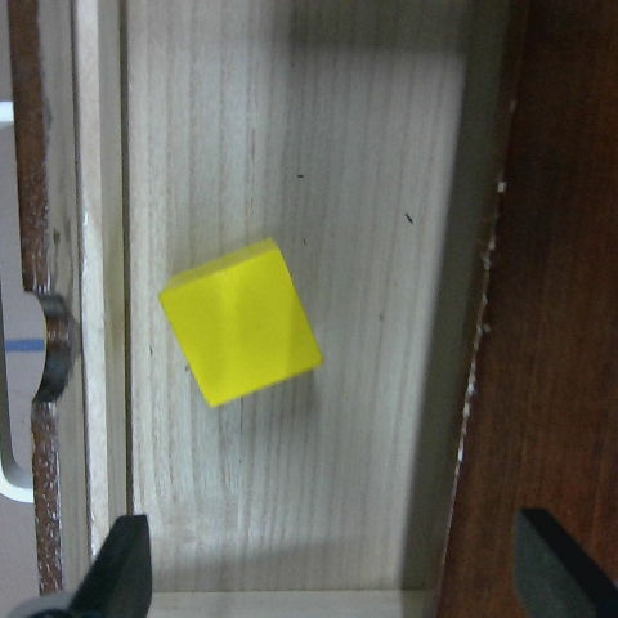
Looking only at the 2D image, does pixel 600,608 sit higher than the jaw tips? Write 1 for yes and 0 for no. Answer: 0
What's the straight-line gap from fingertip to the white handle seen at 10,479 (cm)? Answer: About 16.2 centimeters
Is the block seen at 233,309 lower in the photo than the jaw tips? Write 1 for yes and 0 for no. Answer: 0
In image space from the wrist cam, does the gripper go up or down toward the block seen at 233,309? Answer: Up
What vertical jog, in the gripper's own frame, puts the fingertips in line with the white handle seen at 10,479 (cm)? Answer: Down by 2.6 centimeters
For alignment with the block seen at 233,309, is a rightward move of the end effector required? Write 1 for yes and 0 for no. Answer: 0
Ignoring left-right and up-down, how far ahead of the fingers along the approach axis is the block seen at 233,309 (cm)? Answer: About 7.1 centimeters
